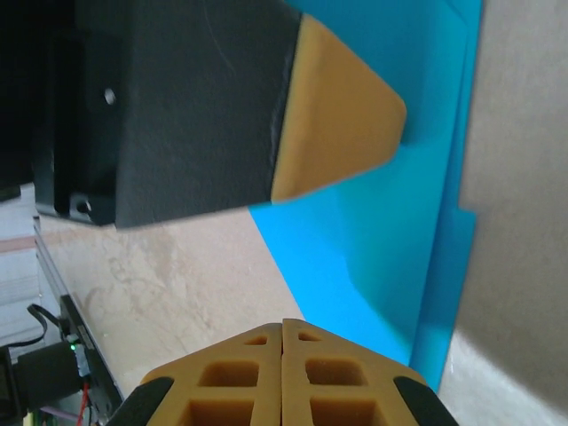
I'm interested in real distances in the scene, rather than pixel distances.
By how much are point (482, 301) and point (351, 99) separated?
6.1 centimetres

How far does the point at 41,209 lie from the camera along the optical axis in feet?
0.26

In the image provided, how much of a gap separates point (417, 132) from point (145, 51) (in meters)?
0.07

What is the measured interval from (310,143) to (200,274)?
0.477ft

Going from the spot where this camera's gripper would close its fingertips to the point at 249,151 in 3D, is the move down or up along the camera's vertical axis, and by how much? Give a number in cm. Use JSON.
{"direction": "up", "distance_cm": 4.6}

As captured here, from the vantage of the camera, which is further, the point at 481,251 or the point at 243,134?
the point at 481,251

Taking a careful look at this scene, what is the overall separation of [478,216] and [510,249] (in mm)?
10

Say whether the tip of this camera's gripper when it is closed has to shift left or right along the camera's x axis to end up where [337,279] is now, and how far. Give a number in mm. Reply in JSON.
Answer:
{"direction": "right", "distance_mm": 19}

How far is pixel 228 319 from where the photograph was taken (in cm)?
18.0

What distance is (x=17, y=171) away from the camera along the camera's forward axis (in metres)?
0.08

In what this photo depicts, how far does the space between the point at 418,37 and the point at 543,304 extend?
72mm

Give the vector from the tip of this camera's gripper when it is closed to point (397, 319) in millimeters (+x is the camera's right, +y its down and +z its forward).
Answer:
(35, 0, 14)

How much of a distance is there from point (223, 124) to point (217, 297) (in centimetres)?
13.6

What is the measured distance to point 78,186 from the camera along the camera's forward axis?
0.272 ft

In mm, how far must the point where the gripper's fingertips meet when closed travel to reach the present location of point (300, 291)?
45

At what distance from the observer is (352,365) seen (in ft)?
0.23

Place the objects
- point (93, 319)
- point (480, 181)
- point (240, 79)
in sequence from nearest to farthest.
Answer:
point (240, 79) → point (480, 181) → point (93, 319)

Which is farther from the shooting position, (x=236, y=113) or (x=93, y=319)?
(x=93, y=319)

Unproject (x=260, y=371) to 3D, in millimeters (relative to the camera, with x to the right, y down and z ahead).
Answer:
(-4, 31, 67)

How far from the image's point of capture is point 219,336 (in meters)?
0.19

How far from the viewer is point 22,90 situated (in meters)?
0.07

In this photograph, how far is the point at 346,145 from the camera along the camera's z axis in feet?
0.25

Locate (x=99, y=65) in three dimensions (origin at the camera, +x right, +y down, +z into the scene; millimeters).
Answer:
(-36, -29, 69)

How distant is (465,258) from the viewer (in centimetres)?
9.0

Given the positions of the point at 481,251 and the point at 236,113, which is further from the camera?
the point at 481,251

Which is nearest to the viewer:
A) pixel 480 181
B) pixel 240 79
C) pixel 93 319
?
pixel 240 79

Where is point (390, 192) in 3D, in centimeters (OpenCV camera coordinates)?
(3.2, -0.6, 10.3)
